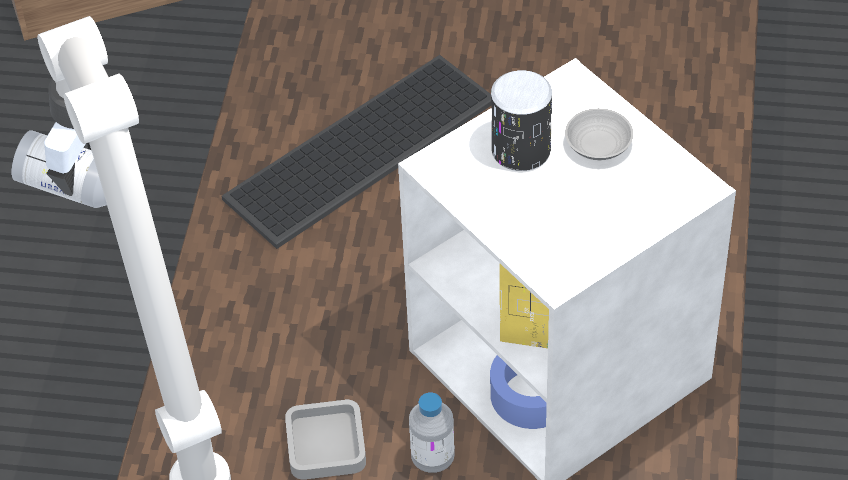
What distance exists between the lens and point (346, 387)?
278.7 centimetres

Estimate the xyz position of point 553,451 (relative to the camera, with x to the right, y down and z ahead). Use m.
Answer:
(0.166, 0.272, 2.602)

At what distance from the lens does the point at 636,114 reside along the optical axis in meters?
2.572

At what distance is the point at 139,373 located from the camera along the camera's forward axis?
3584 millimetres

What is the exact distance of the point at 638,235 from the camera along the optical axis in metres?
2.442

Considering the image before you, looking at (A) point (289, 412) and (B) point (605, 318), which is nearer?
(B) point (605, 318)

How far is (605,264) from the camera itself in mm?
2415

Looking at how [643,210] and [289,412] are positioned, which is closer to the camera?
[643,210]

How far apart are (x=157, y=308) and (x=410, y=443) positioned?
43.8cm

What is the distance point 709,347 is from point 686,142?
1.497 feet

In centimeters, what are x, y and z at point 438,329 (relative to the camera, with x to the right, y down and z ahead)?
(2.0, 12.5, 282.1)

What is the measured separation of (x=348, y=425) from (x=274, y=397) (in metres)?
0.115

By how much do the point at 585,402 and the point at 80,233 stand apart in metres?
1.507

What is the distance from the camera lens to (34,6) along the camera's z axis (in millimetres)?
4192

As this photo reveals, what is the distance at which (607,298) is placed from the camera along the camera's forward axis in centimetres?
244.1

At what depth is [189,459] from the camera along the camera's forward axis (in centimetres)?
259.6

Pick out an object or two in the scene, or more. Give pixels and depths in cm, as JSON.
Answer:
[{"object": "bowl", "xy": [599, 133], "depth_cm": 254.7}, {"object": "tray", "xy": [325, 439], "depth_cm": 272.8}]

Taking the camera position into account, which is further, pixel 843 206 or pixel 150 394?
pixel 843 206
